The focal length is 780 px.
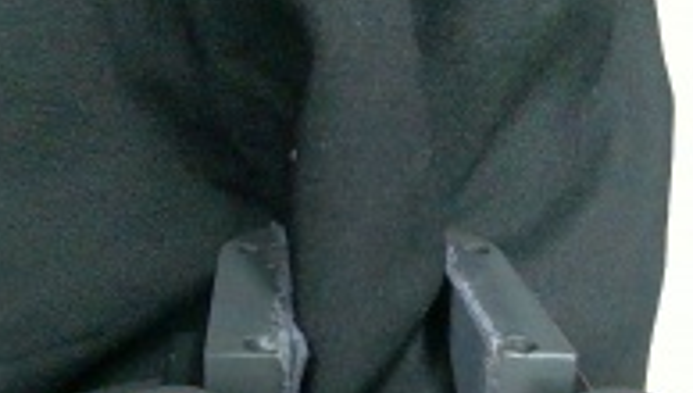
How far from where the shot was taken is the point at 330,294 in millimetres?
88

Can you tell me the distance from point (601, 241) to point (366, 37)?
0.206ft

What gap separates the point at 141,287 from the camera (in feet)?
0.35

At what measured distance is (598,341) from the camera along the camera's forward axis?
12.7 cm

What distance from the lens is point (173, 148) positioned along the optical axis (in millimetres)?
113

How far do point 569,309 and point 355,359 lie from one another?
50 millimetres

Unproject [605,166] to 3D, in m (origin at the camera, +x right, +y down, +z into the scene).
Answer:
(0.044, -0.005, 0.137)

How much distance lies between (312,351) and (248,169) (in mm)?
34

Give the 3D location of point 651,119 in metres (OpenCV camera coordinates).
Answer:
(0.054, -0.013, 0.143)

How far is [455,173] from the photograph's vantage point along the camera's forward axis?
0.373ft

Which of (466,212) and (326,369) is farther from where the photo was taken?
(466,212)

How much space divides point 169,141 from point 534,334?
0.06 meters

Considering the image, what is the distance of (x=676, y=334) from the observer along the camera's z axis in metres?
0.21

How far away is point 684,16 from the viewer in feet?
0.82

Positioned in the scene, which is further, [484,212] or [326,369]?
[484,212]

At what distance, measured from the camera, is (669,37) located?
9.73 inches

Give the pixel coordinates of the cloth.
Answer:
(369,166)
